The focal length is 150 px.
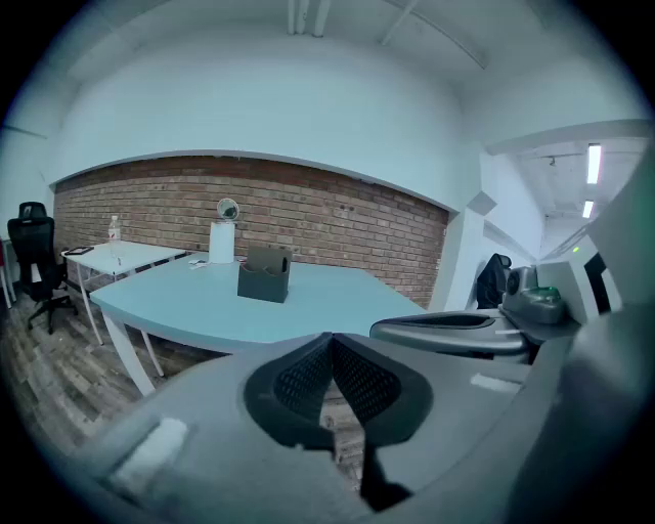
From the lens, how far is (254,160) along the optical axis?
846 millimetres

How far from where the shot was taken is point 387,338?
0.305ft

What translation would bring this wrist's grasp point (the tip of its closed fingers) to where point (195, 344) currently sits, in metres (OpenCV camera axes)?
(-0.301, 0.132, 0.143)

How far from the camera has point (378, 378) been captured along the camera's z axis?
6.1cm

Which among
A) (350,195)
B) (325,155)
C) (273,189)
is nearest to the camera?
(325,155)

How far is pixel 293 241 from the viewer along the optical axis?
1.01 m

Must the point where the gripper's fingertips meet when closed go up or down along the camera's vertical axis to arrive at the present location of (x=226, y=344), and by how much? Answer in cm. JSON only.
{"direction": "down", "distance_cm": 12.3}

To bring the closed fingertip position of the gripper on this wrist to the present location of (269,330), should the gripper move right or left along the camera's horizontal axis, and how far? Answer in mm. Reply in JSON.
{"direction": "left", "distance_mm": 145}

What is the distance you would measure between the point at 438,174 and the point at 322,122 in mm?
1002

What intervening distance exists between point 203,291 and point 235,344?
27.0 centimetres

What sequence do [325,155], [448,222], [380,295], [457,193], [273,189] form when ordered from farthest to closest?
[448,222], [457,193], [273,189], [325,155], [380,295]

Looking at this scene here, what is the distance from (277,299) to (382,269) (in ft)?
3.13

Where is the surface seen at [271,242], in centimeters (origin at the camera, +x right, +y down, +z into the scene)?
(-37.7, -12.1, 97.6)

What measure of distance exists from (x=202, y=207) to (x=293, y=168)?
25.99 inches

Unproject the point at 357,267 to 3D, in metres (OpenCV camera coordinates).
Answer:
(0.216, 0.055, 1.152)

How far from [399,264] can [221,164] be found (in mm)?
1530

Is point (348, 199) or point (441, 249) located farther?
point (441, 249)

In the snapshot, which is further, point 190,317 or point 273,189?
point 273,189

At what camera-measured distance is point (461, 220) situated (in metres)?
1.16

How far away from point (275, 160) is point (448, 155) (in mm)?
1472

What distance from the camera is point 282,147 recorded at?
2.502ft

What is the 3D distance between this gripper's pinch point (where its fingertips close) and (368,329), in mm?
332

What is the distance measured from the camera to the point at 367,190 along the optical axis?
3.477ft

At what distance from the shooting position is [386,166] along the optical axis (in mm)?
926

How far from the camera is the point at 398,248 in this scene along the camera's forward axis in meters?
1.21

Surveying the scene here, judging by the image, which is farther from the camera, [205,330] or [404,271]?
[404,271]

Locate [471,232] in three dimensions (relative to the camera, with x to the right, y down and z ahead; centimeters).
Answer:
(135.9, -26.4, 115.8)
